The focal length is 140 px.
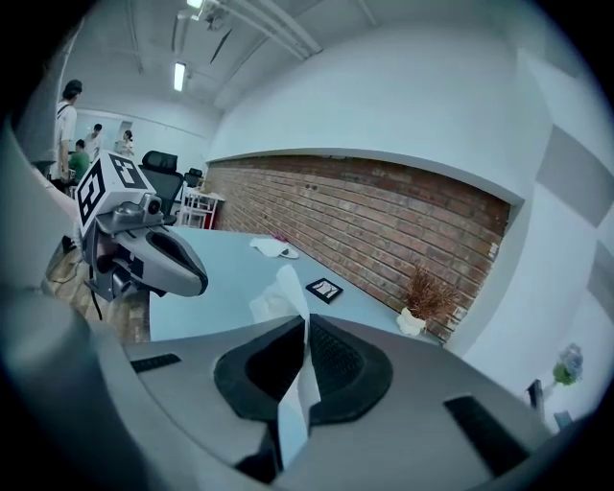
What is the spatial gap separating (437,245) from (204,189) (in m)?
2.951

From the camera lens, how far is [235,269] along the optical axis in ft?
1.647

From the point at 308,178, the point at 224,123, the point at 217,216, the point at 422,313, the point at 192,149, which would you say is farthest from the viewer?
the point at 192,149

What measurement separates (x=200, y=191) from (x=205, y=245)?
2130 millimetres

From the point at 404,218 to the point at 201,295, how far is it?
2.751ft

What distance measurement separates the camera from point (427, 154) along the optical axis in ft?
1.429

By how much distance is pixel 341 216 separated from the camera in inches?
32.66

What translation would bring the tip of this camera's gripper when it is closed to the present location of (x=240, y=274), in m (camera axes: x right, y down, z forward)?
(-0.240, 0.057, 0.381)

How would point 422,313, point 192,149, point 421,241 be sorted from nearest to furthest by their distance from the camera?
1. point 422,313
2. point 421,241
3. point 192,149

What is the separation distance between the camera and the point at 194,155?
3270mm

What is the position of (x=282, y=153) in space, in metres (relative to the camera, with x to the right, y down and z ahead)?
(-0.232, -0.793, 1.139)

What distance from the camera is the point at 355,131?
64.1cm

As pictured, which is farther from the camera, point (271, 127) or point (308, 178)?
point (271, 127)

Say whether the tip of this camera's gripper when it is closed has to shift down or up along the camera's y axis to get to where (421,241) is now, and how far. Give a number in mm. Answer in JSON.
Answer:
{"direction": "up", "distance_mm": 67}

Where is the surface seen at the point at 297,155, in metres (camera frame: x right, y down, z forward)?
(-0.093, -0.739, 1.097)

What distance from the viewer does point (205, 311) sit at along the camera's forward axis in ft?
0.942

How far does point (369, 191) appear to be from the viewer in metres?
0.726

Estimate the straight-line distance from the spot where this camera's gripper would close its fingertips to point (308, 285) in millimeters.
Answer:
472

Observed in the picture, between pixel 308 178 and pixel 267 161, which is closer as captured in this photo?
pixel 308 178

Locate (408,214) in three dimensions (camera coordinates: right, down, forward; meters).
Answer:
(0.470, -0.143, 0.603)

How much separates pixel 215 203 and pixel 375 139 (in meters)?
2.418

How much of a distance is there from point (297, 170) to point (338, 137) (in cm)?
45.2

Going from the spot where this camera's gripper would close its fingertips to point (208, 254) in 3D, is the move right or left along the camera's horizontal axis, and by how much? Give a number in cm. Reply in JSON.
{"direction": "left", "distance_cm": 40.1}

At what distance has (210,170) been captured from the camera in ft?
10.960

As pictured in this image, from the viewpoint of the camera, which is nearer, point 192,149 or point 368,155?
point 368,155

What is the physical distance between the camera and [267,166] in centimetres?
138.0

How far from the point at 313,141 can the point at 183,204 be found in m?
2.381
